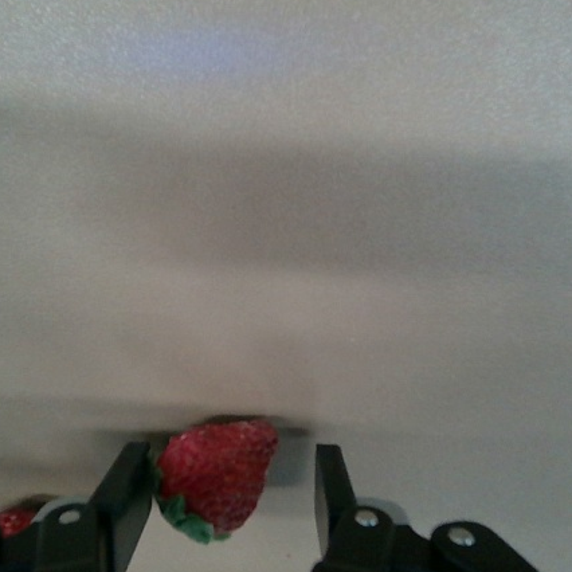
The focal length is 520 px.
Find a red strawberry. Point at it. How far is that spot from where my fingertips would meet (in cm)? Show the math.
Where the fingertips would meet: pixel (236, 471), depth ~ 16.4 cm
Red strawberry: pixel (211, 467), depth ~ 13.9 cm
Ahead = object depth - fingertip depth = 13.9 - 16.4 = -2.5 cm
Right of the fingertips ~ -0.5 cm
Down from the fingertips ~ -1.0 cm
Total distance = sqrt(ahead**2 + right**2 + down**2) = sqrt((-2.5)**2 + (-0.5)**2 + (-1.0)**2) = 2.7 cm
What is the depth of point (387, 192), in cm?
13.5
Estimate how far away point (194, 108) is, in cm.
12.5
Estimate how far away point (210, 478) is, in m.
0.138
